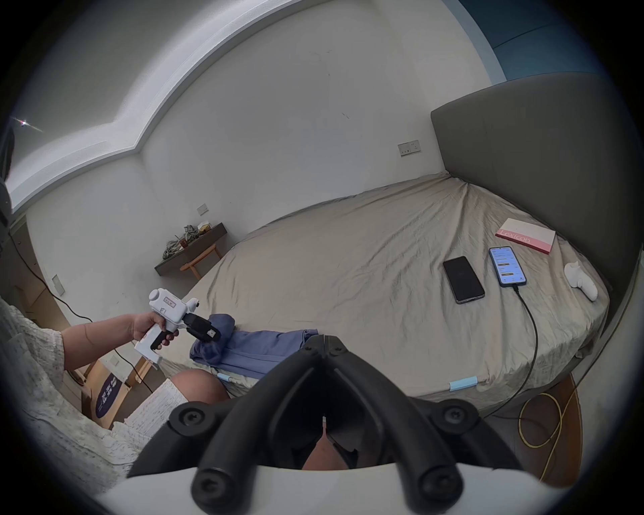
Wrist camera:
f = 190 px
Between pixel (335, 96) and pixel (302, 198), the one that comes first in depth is pixel (335, 96).
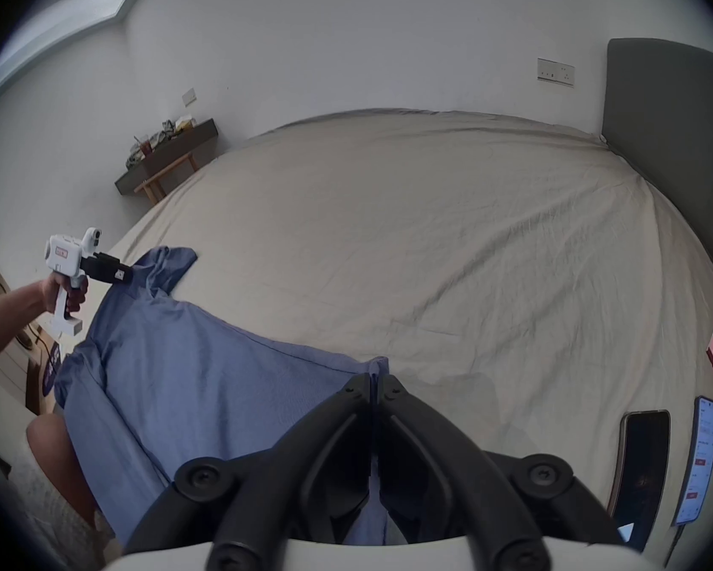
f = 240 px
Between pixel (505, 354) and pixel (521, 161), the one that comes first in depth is pixel (505, 354).
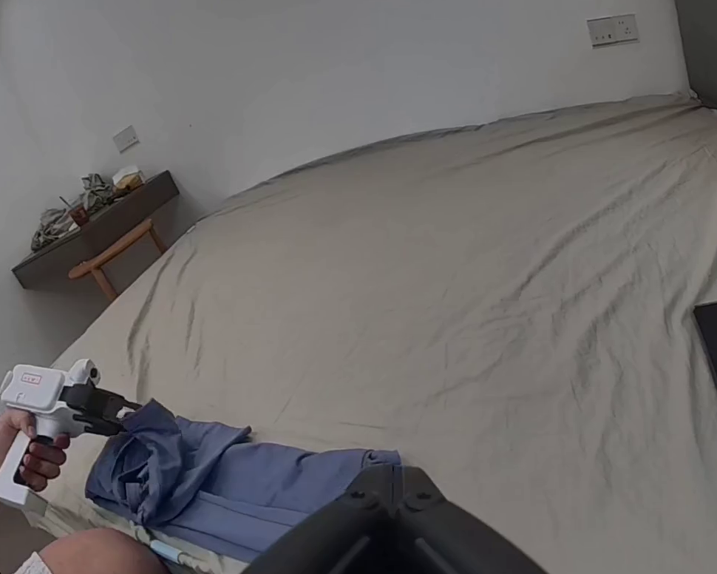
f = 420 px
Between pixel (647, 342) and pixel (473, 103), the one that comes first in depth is pixel (647, 342).
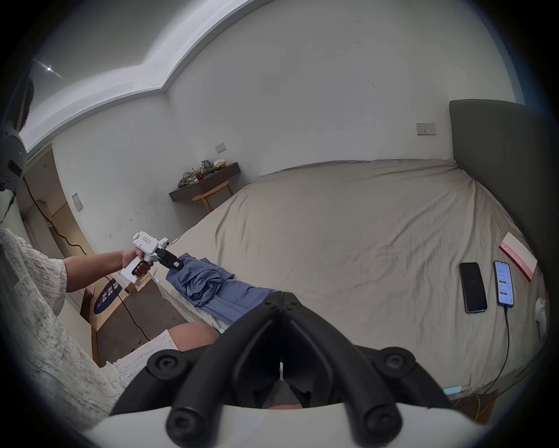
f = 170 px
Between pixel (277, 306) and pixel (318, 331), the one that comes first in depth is pixel (318, 331).
